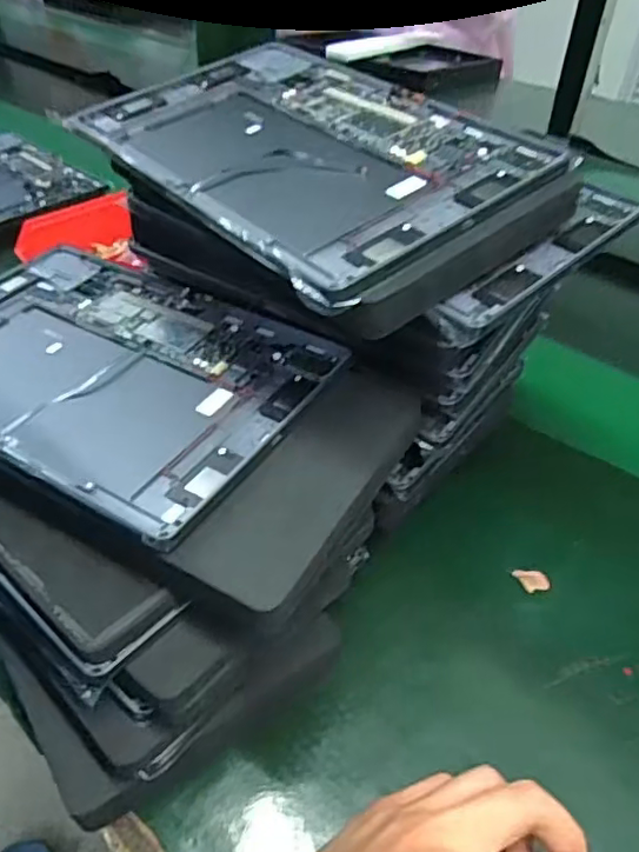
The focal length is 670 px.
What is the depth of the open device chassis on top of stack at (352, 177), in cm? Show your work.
Opposite edges: (65, 122), (577, 181)
Actual size ≈ 29.5 cm
Size in pixels = √((577 - 65)² + (181 - 122)²) = 515 px
Distance = focal length · actual size / size in pixels = 670 · 29.5 / 515 = 38.4 cm
